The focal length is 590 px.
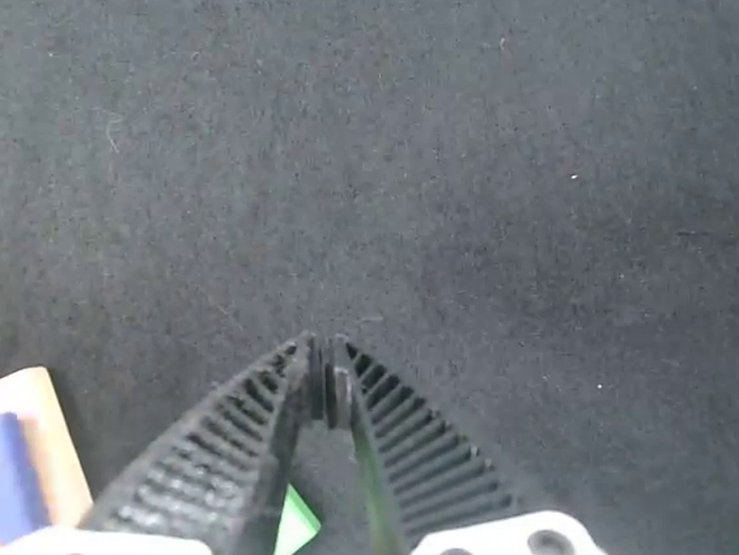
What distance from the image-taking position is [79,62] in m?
0.20

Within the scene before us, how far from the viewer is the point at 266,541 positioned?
0.09 metres

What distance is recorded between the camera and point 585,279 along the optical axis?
0.589 feet

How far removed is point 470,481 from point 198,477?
40 millimetres

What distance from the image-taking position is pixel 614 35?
0.18 meters

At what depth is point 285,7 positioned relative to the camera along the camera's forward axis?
0.20 metres

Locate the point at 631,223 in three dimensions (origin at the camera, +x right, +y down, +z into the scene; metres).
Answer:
(0.078, -0.016, 0.180)

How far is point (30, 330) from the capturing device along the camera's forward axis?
19.9cm

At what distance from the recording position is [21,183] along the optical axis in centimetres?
20.4

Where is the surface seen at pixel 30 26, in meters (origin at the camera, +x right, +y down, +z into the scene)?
(-0.119, -0.088, 0.209)

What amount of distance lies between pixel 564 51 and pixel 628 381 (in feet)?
0.34

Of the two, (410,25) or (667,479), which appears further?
(410,25)

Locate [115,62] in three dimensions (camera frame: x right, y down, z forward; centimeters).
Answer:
(-8.7, -7.4, 20.3)

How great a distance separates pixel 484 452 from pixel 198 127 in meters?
0.15

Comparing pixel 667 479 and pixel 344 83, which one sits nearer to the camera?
pixel 667 479

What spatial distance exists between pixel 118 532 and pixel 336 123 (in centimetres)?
14.3

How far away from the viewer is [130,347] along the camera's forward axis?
194mm

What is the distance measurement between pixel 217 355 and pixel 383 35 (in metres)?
0.12

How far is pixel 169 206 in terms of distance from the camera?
197 mm

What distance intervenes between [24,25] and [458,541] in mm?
225
